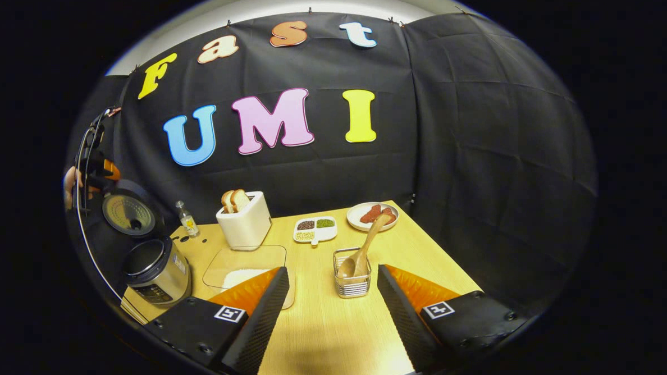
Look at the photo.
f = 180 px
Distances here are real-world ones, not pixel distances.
Straight-line distance, the spot at (345, 162) to the spot at (385, 199)? No need to be exact.
35 centimeters.
Given the spot at (342, 109) and the spot at (385, 199), return the one farther from the camera.
The spot at (385, 199).
From this vantage point, how far off is the spot at (406, 188)? No need to be exact.
103 centimeters.
The spot at (415, 261) and the spot at (345, 162): which is further from the camera?
The spot at (345, 162).
Estimate how far from the lens the spot at (339, 87) is. No need to be exact.
76 centimeters.
How far is the spot at (405, 67) from where the picture was taken? No need to be exact.
79 centimeters.
